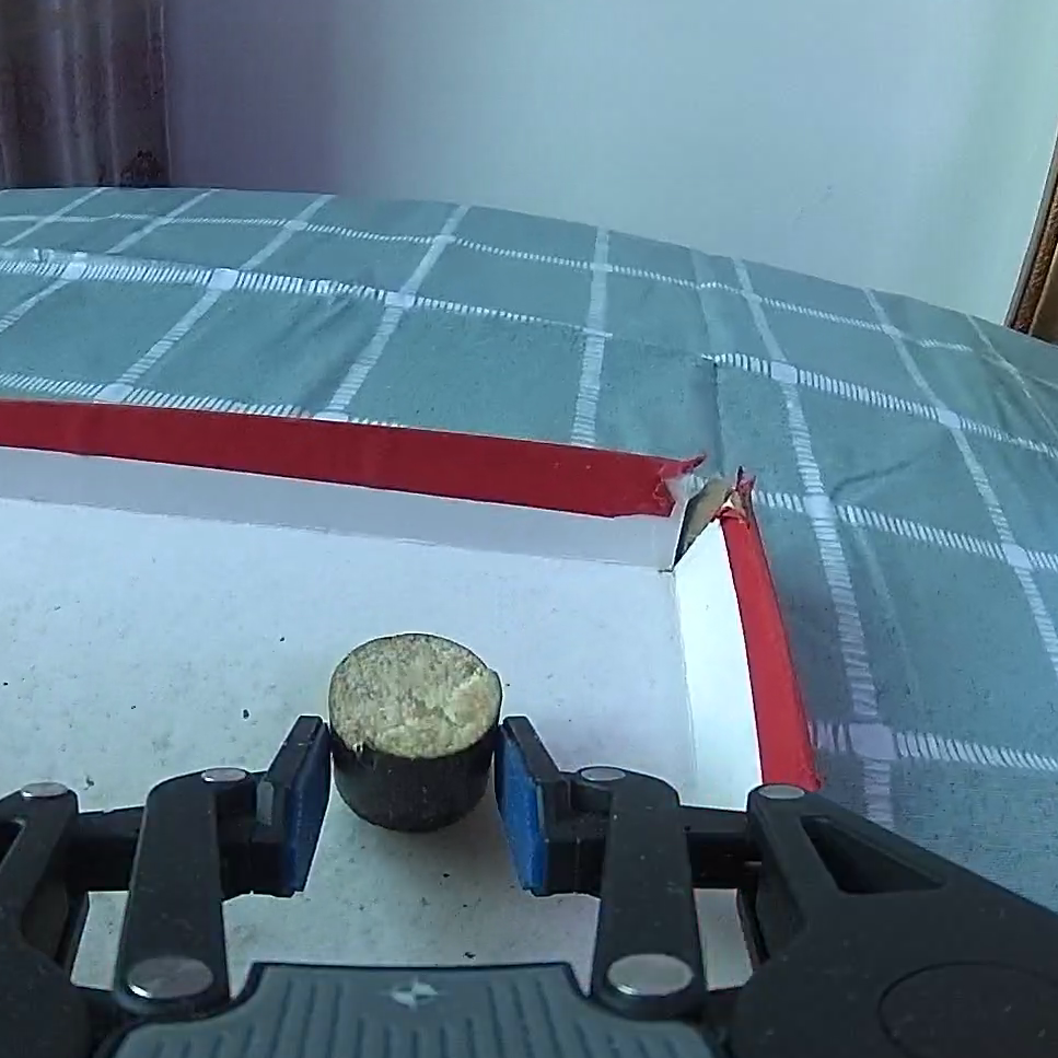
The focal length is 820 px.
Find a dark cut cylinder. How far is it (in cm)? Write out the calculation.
Pixel: (410, 702)
Opposite edges: (332, 733), (496, 733)
Apparent span = 496 - 332 = 164 px
Real span: about 2.7 cm
Distance = focal length * real span / apparent span = 820 * 2.7 / 164 = 13.5 cm
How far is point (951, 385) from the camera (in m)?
0.360
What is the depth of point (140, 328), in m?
0.344
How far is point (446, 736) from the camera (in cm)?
13.2
